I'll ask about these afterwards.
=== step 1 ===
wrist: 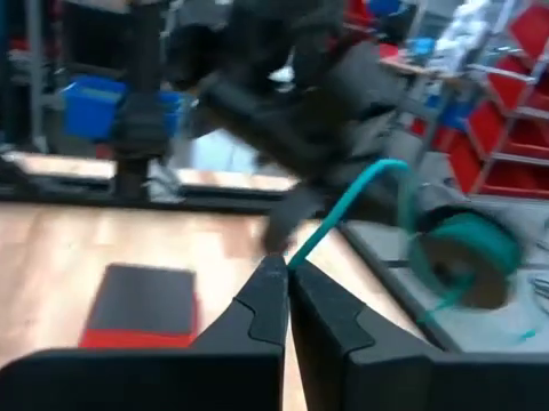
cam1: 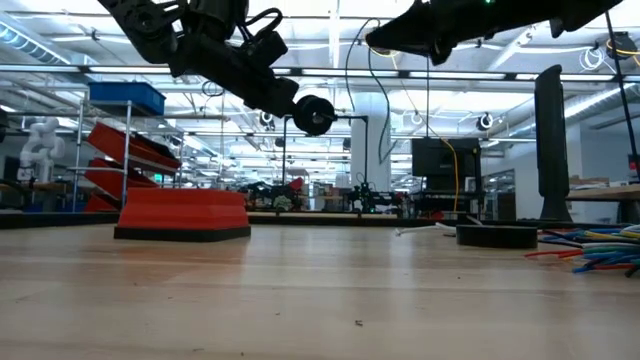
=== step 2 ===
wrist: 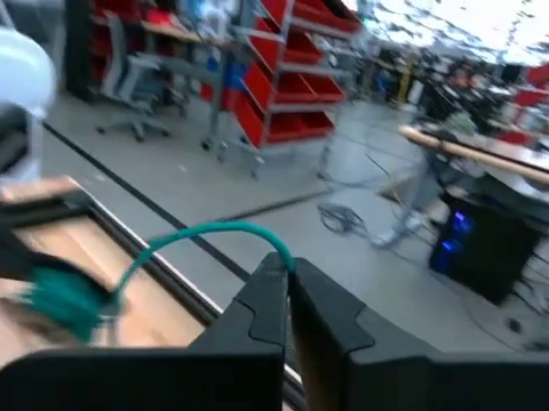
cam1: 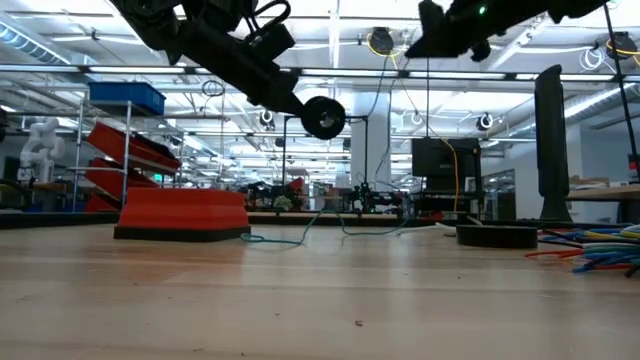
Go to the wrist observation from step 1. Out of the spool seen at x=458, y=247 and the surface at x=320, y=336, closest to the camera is the surface at x=320, y=336.
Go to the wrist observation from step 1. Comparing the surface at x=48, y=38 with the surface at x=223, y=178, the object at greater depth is the surface at x=48, y=38.
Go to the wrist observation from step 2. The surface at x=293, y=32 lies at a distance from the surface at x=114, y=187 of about 1.82 metres.
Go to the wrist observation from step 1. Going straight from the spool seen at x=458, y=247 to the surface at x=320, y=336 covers 0.19 metres.
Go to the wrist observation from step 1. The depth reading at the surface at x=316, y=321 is 0.07 metres.
